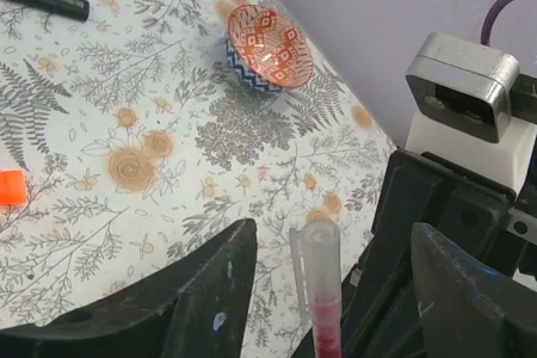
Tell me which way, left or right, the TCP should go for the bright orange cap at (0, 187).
Left
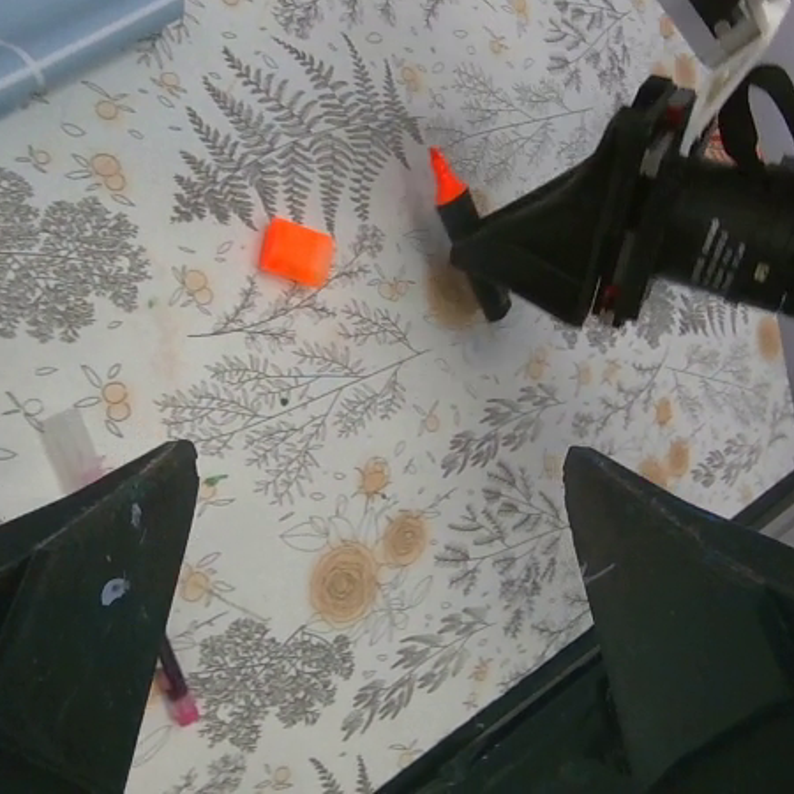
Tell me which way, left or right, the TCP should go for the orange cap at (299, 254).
Left
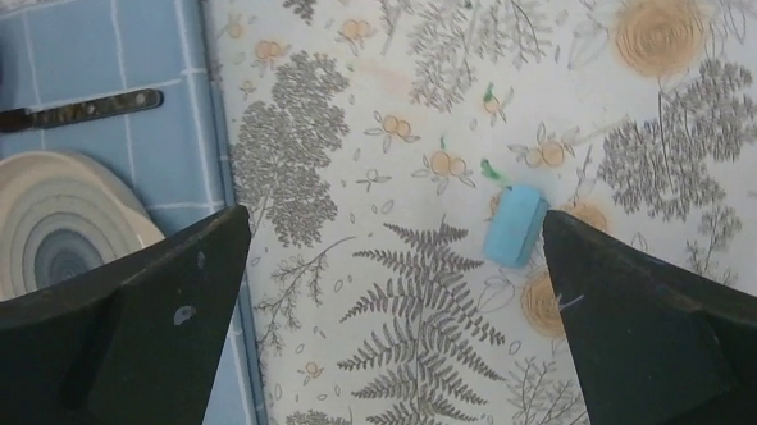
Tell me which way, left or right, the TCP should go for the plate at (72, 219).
Left
